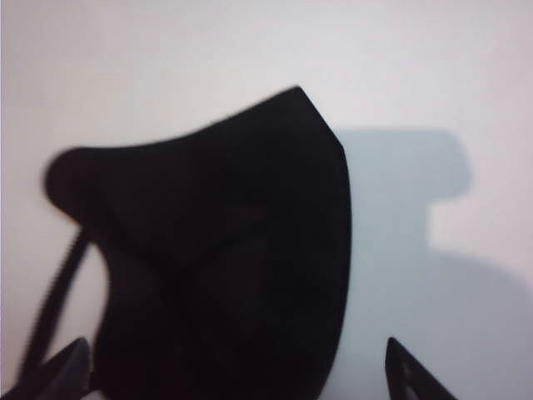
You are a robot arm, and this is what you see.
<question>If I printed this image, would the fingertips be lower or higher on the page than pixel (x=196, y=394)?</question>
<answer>higher</answer>
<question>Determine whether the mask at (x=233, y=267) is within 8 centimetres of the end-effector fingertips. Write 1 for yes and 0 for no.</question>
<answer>1</answer>
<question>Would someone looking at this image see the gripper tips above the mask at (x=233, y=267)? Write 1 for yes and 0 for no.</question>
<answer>0</answer>
